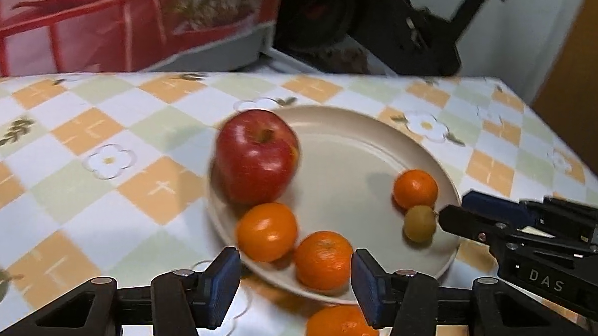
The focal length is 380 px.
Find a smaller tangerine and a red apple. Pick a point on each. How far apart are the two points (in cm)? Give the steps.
Smaller tangerine: pixel (414, 188), depth ~ 28.1 cm
Red apple: pixel (257, 151), depth ~ 24.2 cm
Gap in the image plane ~ 12.0 cm
Depth gap = 28.1 - 24.2 = 3.9 cm
Straight-line distance = sqrt(gap in the image plane**2 + depth gap**2) = sqrt(12.0**2 + 3.9**2) = 12.6 cm
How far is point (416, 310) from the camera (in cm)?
8.2
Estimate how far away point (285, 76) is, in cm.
44.0
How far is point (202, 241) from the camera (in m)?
0.251
